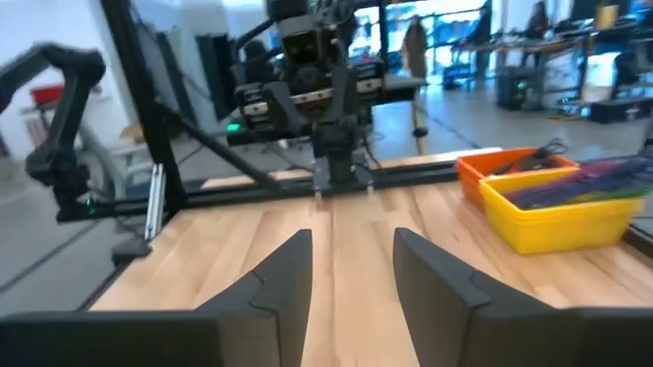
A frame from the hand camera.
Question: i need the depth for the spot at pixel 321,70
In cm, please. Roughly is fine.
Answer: I'd estimate 40 cm.

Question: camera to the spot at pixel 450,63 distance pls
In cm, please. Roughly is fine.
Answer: Somewhere near 488 cm.

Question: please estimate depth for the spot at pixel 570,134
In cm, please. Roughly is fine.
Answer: Close to 339 cm.

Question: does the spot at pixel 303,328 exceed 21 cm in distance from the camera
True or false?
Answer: false

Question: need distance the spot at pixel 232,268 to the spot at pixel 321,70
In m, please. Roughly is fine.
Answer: Somewhere around 0.31 m.

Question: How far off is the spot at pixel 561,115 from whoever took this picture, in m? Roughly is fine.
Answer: Around 4.05 m.

